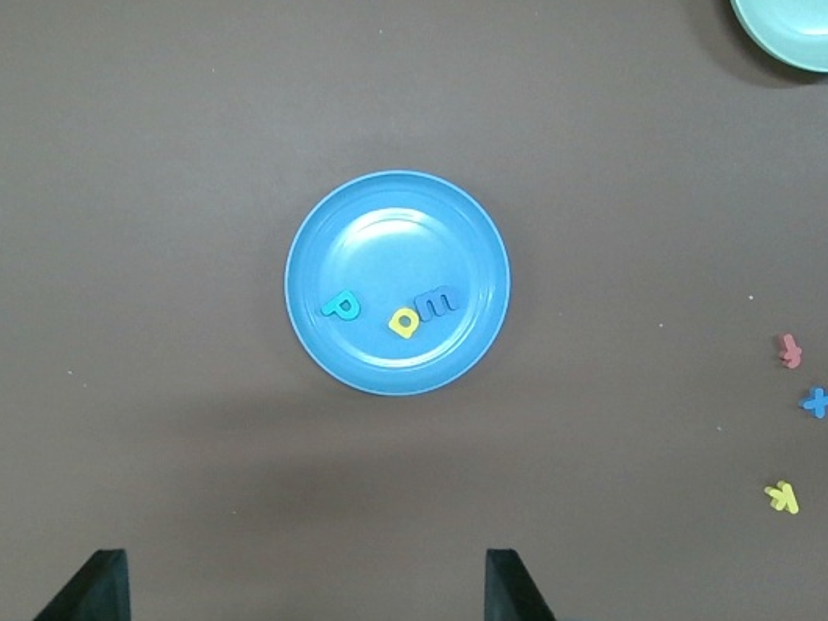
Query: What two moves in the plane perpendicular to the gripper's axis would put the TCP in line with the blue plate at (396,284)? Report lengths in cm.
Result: right: 5.4 centimetres / up: 7.3 centimetres
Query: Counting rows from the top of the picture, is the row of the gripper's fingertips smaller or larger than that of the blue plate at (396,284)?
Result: larger
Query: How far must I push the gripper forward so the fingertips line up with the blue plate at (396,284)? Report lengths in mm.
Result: 392 millimetres
